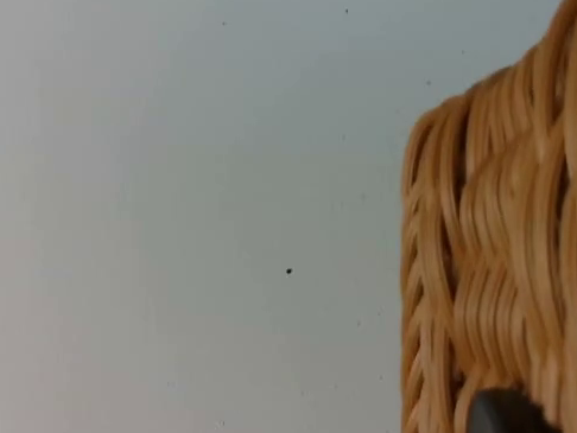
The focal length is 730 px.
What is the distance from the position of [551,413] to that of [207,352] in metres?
0.221

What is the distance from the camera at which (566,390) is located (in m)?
0.098

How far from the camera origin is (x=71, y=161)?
30.6cm

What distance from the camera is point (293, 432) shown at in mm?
308

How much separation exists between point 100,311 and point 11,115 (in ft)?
0.292

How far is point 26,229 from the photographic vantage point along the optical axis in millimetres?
299

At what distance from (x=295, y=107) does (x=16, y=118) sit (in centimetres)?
11.8

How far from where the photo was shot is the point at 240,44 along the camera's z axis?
32.5cm

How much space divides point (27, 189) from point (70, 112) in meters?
0.037

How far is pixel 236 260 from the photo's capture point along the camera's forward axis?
313mm

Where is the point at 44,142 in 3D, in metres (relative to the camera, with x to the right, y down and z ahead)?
(-0.101, -0.031, 0.305)

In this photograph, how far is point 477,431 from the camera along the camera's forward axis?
4.37 inches

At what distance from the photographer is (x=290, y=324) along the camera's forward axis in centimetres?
31.4

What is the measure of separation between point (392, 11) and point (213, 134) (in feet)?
0.337

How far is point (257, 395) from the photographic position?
1.009ft

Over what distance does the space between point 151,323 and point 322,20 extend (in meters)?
0.155

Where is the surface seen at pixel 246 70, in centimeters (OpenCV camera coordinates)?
(-1.9, -6.5, 32.4)

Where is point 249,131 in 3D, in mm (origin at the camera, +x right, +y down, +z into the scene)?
(-17, -38, 321)
